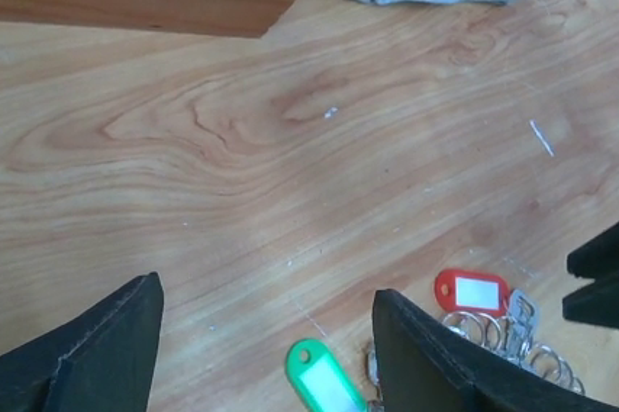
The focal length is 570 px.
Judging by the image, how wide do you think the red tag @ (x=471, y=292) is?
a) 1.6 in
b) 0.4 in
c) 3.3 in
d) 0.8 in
d

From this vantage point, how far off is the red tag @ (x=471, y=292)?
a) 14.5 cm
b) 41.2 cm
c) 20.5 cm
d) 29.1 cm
d

